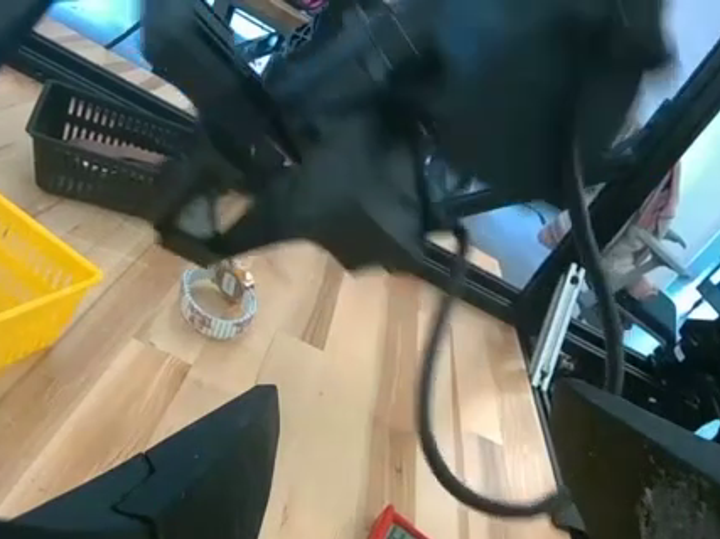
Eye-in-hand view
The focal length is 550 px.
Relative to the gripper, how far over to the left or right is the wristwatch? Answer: From here, 0.129 meters left.
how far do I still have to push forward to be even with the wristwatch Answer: 0.320 meters along the approach axis.
